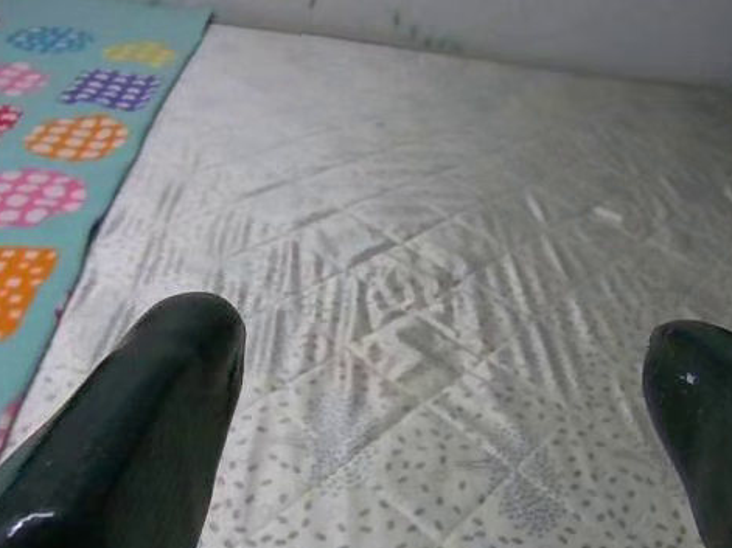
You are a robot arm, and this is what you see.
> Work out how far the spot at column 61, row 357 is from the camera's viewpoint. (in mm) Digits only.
546
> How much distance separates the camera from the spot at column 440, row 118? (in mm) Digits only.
1065
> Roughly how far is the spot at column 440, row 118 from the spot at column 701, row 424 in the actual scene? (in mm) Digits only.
1024
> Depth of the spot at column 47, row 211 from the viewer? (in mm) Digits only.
708
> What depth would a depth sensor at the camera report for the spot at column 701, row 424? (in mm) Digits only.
82
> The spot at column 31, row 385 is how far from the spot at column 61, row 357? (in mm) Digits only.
35
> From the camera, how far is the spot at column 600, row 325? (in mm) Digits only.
665
